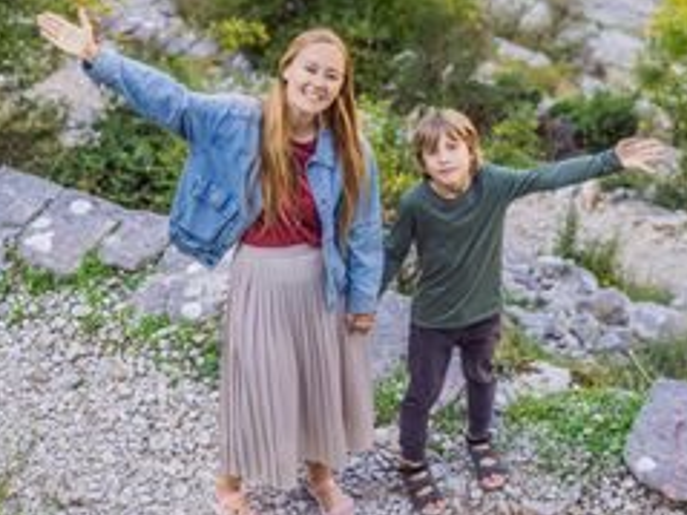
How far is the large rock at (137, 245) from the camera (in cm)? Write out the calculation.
Edge pixels: (100, 244), (167, 244)
Real size ≈ 30.8 cm
Size in the image = 167 − 100 = 67 px
Focal length ≈ 1310 px
Depth = focal length × real size / size in the image = 1310 × 30.8 / 67 = 602.2 cm
